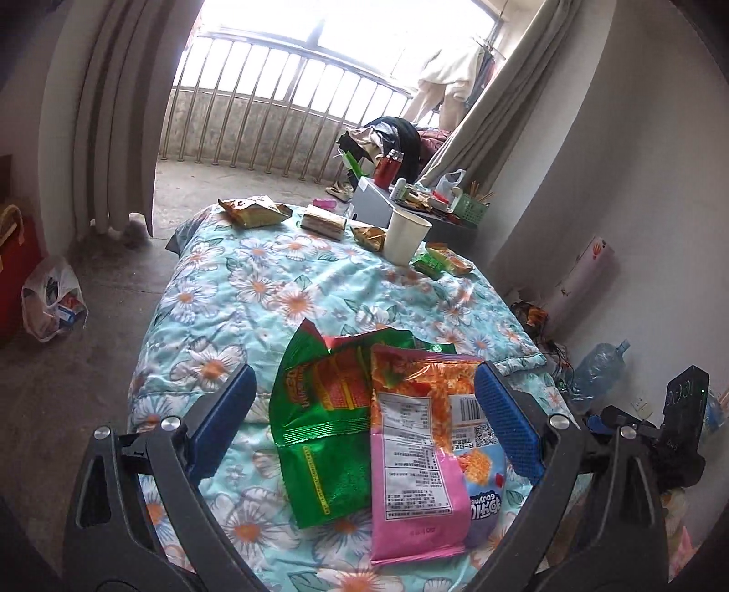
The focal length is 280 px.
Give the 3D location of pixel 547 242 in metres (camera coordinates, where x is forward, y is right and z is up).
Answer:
(1.524, 1.170, 0.304)

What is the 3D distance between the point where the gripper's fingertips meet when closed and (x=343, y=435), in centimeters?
11.3

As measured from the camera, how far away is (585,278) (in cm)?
126.9

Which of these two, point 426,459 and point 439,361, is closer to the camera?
point 426,459

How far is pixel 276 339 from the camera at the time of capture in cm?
26.5

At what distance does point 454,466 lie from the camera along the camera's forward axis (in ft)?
0.672

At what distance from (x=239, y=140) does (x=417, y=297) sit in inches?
82.98

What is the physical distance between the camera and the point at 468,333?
416 millimetres

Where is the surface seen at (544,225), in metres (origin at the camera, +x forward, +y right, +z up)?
(1.400, 1.064, 0.381)

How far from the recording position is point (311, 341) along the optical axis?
0.223m

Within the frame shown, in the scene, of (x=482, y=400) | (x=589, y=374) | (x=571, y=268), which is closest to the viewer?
(x=482, y=400)

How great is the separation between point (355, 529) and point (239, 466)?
3.92 inches

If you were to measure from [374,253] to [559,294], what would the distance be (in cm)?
147.6

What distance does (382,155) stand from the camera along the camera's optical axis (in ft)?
4.903

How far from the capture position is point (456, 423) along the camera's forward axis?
0.794 ft

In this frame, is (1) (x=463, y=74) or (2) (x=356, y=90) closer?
(1) (x=463, y=74)

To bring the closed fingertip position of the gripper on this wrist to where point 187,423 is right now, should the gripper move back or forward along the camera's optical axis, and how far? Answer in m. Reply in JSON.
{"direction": "back", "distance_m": 0.065}

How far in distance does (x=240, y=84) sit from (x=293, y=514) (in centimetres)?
232.4

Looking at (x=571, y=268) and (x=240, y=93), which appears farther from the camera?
(x=240, y=93)

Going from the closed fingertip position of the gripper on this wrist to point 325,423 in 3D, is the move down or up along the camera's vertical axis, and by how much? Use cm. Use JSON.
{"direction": "down", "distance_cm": 7.4}

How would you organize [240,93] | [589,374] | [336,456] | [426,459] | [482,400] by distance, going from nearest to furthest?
[482,400] → [336,456] → [426,459] → [589,374] → [240,93]

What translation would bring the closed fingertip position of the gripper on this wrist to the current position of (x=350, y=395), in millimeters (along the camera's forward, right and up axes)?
(113, -15, -63)

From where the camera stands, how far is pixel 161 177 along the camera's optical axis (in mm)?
1387

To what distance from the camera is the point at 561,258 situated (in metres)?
1.579

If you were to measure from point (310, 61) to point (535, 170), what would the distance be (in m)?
1.746

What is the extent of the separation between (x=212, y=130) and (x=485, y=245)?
211.0cm

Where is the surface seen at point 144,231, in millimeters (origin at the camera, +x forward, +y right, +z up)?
(958, -1012, 263)
